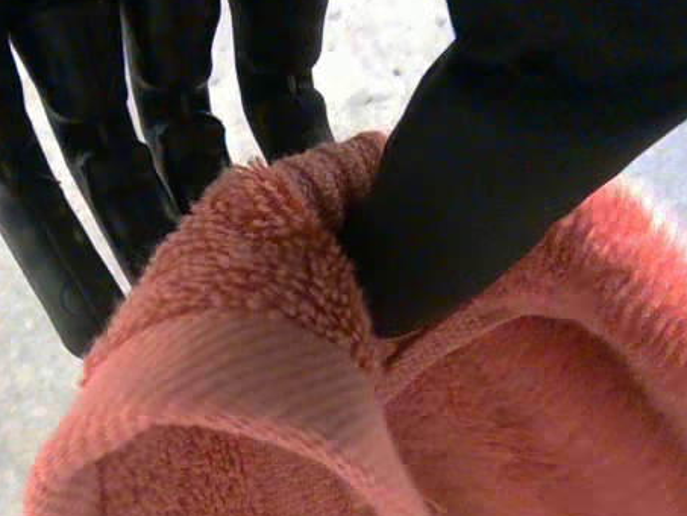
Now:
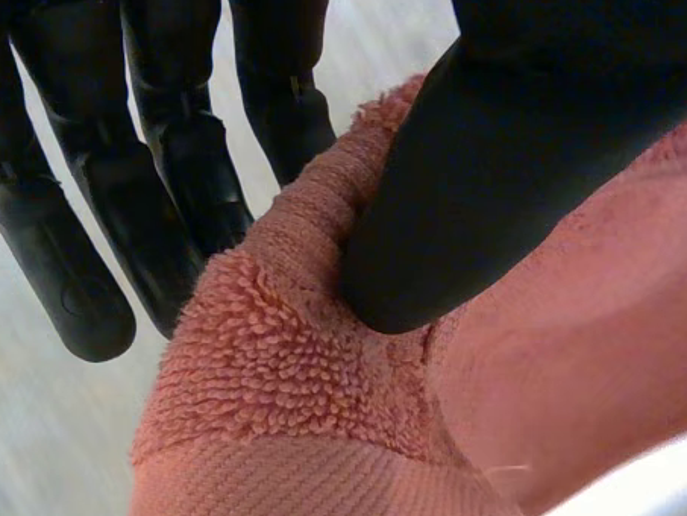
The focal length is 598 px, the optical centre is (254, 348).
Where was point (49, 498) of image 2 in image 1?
out of view
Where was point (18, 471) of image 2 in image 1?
out of view
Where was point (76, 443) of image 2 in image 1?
out of view
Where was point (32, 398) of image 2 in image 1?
out of view
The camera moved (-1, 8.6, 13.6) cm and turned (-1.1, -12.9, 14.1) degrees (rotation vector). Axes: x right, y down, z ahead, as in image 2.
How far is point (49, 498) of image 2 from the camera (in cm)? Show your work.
Match in image 1: out of view, so can't triangulate
Depth by eye ≈ 59.2 cm
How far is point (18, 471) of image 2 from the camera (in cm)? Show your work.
Match in image 1: out of view, so can't triangulate
Depth by eye ≈ 59.1 cm
